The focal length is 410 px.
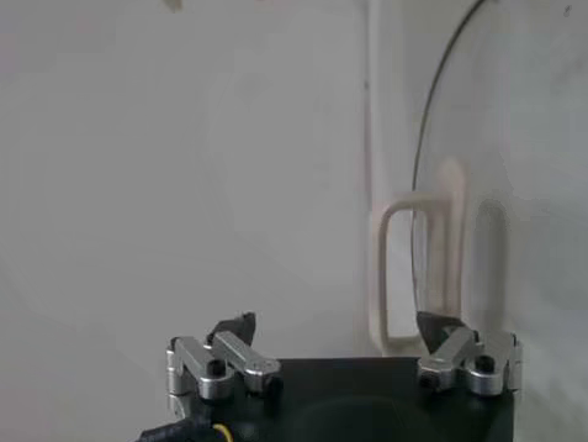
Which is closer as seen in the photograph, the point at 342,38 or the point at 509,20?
the point at 509,20

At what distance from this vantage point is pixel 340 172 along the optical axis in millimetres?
577

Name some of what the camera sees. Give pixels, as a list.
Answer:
- handle [380, 272]

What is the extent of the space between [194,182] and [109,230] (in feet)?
0.455

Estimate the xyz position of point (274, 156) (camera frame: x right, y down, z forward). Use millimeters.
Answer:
(-27, -90, 572)

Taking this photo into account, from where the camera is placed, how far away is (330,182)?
579 mm

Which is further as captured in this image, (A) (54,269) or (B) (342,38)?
(A) (54,269)

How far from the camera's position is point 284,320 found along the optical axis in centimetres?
61.0

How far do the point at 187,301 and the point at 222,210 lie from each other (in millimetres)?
145

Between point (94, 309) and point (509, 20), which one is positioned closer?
point (509, 20)

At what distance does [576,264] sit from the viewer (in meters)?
0.164

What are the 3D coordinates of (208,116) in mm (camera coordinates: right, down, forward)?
(-115, -142, 563)

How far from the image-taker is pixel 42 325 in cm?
60.3

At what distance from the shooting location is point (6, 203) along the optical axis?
57.4cm

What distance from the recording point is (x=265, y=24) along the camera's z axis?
0.546 meters

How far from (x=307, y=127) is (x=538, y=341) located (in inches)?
16.98

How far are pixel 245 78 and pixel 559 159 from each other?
0.456 meters

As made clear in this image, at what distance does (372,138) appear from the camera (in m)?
0.536
